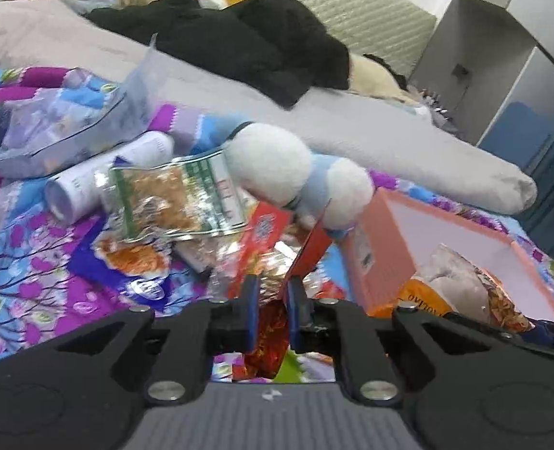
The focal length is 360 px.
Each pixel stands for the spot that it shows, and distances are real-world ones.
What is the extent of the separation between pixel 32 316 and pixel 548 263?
1228mm

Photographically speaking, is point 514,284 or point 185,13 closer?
point 514,284

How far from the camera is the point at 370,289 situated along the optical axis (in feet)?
1.48

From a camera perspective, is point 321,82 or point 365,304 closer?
point 365,304

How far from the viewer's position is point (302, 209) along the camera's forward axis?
53.6 centimetres

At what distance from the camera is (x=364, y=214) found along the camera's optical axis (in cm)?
51.5

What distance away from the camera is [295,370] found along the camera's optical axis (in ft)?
1.17

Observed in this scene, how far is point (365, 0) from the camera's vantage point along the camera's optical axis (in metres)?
1.69

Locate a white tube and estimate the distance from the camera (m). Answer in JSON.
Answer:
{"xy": [79, 186], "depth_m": 0.358}

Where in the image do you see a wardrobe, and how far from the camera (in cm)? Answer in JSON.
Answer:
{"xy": [515, 57], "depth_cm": 166.5}

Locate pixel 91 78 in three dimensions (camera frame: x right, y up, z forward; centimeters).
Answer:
(-31.9, 24.5, 52.1)

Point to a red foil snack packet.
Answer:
(308, 254)

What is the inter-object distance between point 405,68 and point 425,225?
72.10 inches

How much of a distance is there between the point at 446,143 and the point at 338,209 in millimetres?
754

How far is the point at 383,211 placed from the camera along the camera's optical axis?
47.1cm

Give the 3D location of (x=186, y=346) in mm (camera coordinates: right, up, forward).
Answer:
(-21, -28, 79)

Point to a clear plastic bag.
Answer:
(53, 134)

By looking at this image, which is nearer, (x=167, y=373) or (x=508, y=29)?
(x=167, y=373)

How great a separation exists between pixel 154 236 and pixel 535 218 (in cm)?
274.2

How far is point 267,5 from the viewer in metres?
0.85

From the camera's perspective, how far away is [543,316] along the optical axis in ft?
1.57
